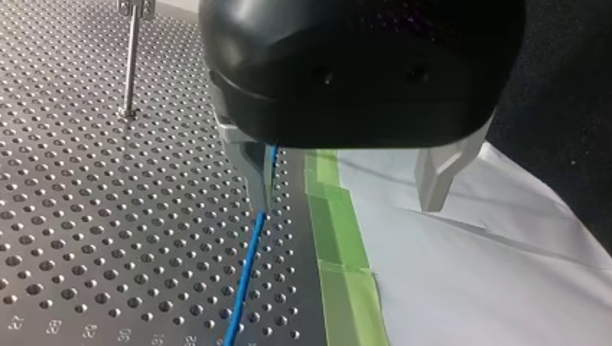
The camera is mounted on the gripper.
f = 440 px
Q: Distance, the point at x=31, y=25 to the point at x=41, y=294?
A) 29.3 inches B) 50.3 inches C) 17.1 inches D) 86.2 inches
A: C
Q: Does the point at x=41, y=294 lie farther from the camera than the point at x=194, y=140?
A) Yes B) No
A: B
Q: If I'm looking through this camera, how far away is the point at x=19, y=103?
A) 16.7 inches B) 31.8 inches
A: A
Q: Can you measure the point at x=194, y=140 to the point at x=19, y=103?
A) 6.5 inches B) 10.7 inches
A: A
Q: From the camera, how far is the point at x=539, y=286?
A) 9.6 inches B) 18.1 inches
A: B
Q: I'm trying to figure out how much farther back the point at x=520, y=166 is than the point at x=311, y=166. Any idea?
A) 8.8 inches B) 2.2 inches C) 4.4 inches
A: A
